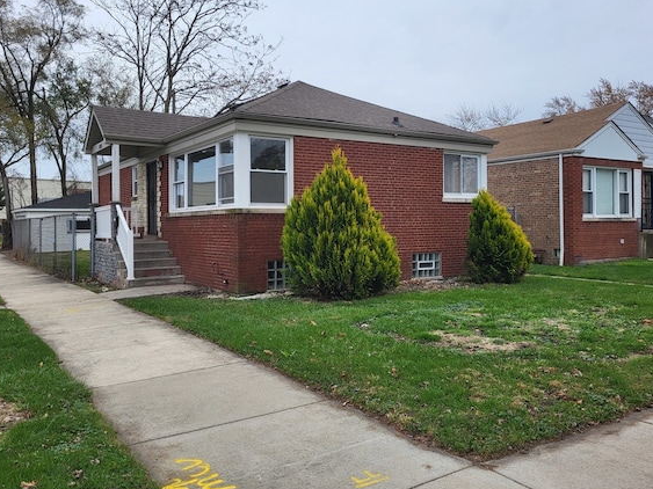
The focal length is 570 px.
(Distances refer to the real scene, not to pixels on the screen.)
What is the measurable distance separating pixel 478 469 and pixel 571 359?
9.14ft

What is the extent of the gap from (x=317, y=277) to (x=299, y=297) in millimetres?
896

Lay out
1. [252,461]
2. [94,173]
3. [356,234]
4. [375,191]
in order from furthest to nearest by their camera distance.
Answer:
[94,173], [375,191], [356,234], [252,461]

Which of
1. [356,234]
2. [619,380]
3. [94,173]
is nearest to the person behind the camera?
[619,380]

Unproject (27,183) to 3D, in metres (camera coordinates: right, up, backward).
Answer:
(-40.14, 8.17, -76.54)

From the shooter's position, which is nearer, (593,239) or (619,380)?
(619,380)

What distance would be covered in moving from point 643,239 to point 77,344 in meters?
18.8

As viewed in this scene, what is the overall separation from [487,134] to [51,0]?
25056 millimetres

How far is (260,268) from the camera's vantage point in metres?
11.7

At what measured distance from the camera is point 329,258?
1026 cm

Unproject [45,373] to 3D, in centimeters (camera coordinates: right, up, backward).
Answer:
(-288, -132, -587)

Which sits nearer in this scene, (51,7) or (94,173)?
(94,173)

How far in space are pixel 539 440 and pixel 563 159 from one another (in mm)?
15731

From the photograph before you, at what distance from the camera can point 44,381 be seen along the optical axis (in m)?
5.59

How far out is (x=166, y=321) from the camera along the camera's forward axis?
8876 millimetres

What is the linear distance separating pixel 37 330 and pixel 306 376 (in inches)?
192

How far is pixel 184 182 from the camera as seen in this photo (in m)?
13.8

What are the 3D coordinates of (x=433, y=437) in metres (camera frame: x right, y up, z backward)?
(0.78, -1.40, -4.20)

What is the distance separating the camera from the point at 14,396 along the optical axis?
5136mm

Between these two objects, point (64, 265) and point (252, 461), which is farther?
point (64, 265)

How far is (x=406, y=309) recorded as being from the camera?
9080 millimetres

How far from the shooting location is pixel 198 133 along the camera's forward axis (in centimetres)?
1260

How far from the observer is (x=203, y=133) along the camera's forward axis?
12416 mm
